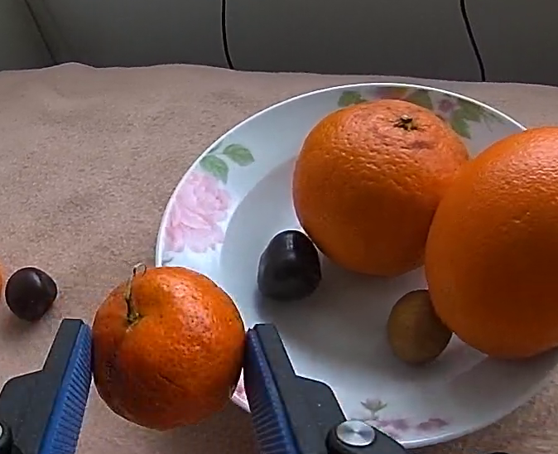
Camera-to-surface at column 207, row 49 range? (Unit: cm)
49.9 centimeters
Compute the depth of the mandarin at column 168, row 347 in camera coordinates. (Unit: cm)
10.7 centimeters
Distance from camera to the plate at column 201, row 198 minus distance to the surface at column 30, row 422: what is it? (Unit: cm)
15.0 centimeters
